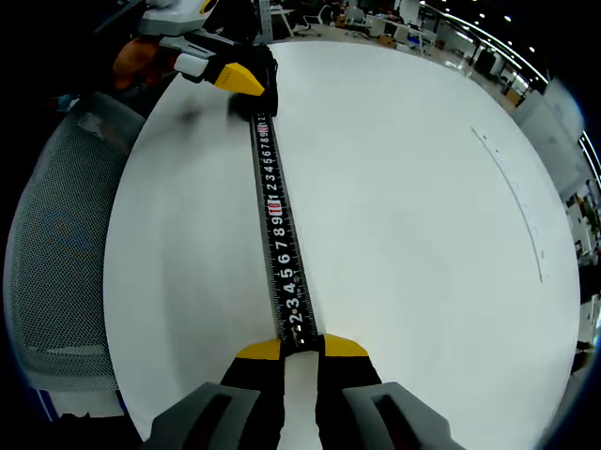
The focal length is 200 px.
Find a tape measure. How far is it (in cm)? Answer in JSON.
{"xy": [291, 299], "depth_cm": 11.3}
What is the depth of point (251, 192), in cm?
16.2
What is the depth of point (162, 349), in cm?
11.5
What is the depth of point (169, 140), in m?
0.19
